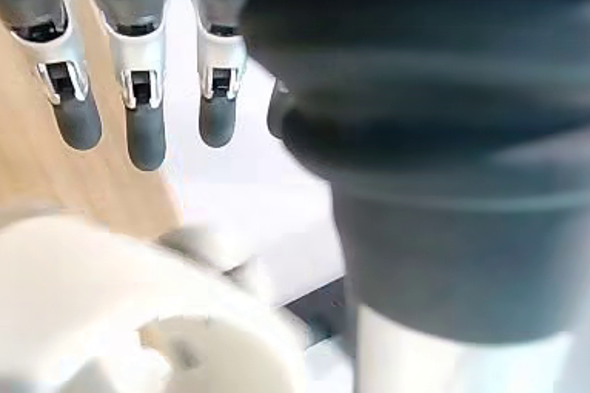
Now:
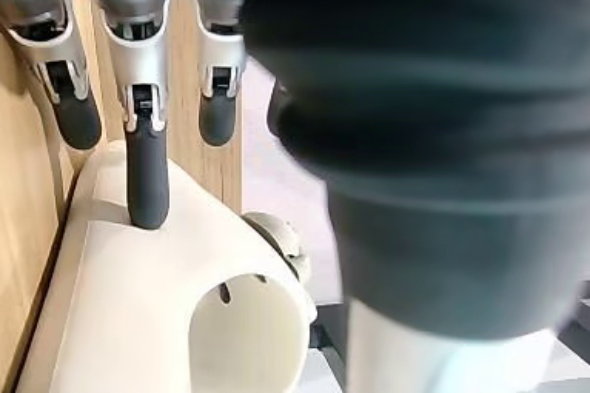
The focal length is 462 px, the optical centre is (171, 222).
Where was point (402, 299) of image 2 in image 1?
on the gripper
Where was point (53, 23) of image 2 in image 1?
on the gripper
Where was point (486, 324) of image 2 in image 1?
on the gripper
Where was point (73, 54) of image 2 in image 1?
on the gripper
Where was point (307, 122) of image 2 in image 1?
on the gripper
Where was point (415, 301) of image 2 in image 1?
on the gripper
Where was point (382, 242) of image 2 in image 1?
on the gripper
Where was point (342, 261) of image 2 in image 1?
on the gripper
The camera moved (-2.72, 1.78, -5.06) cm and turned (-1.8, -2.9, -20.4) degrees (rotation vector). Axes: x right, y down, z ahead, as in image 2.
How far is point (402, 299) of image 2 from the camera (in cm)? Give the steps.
Same point in image 1: it moves with the camera, so can't triangulate
Depth ≈ 6.4 cm
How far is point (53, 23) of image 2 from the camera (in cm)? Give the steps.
Same point in image 1: it moves with the camera, so can't triangulate
Depth ≈ 8.7 cm
